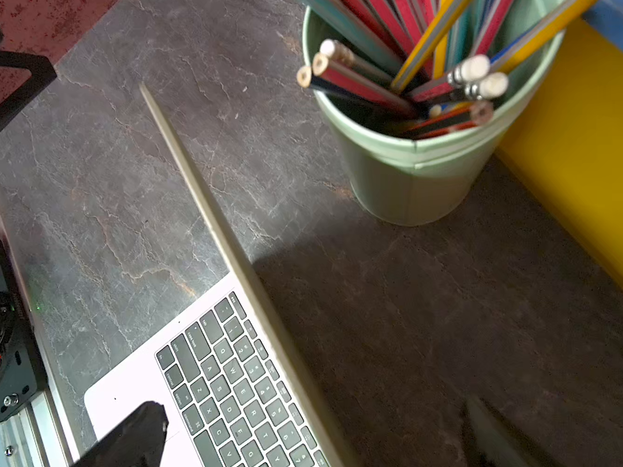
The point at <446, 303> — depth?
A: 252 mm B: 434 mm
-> A: 252 mm
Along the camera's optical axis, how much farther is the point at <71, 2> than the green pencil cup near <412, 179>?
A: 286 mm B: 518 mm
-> A: 286 mm
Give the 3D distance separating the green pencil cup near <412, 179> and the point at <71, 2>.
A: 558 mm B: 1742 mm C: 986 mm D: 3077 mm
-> A: 558 mm
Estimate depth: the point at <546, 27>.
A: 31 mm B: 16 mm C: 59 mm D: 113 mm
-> D: 113 mm
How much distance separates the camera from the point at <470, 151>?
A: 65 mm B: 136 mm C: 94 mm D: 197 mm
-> B: 136 mm
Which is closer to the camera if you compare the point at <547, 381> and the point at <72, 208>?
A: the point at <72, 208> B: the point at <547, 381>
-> B: the point at <547, 381>
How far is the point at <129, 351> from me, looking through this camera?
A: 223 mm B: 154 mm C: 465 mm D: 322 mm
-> D: 322 mm
